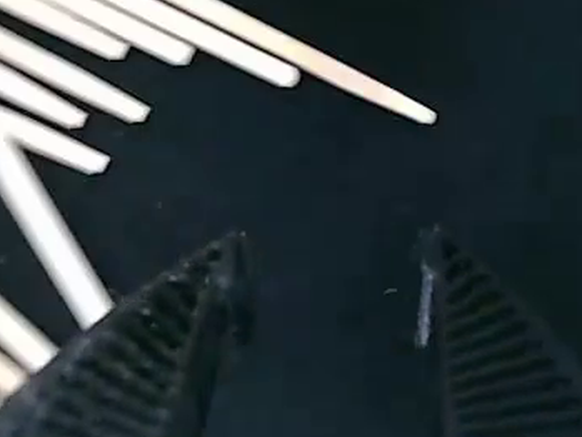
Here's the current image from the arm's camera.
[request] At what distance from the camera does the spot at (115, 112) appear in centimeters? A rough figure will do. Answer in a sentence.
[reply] Its depth is about 19 cm.
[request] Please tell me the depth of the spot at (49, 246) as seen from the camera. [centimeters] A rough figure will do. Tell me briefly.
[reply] 19 cm or so.
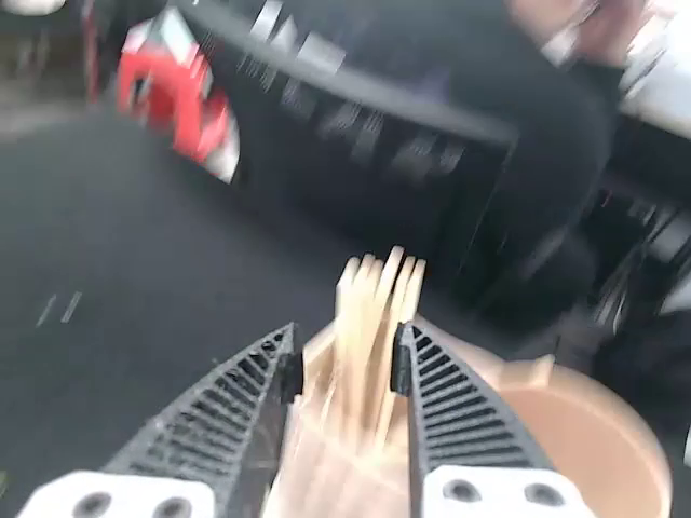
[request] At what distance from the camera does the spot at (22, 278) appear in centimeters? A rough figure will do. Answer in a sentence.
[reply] Its depth is about 40 cm.
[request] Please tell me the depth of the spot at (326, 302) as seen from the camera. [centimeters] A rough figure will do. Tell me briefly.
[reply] 44 cm or so.
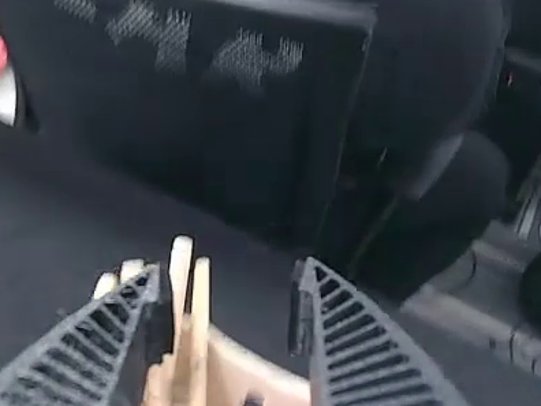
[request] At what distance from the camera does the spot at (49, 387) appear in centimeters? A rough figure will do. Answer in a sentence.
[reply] Its depth is about 9 cm.
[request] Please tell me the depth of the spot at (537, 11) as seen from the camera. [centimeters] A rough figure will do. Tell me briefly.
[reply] 137 cm or so.
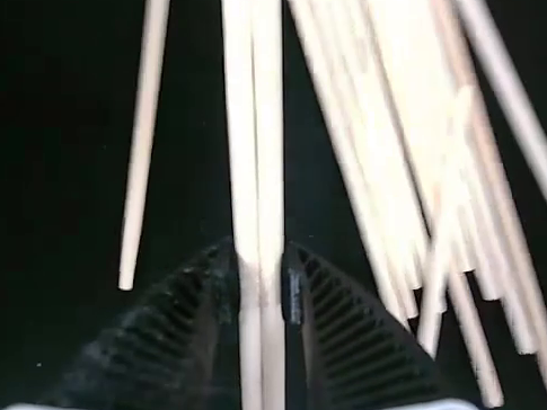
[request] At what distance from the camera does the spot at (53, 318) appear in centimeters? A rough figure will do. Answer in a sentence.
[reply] Its depth is about 18 cm.
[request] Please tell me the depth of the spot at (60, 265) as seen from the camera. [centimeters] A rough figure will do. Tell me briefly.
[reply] 18 cm or so.
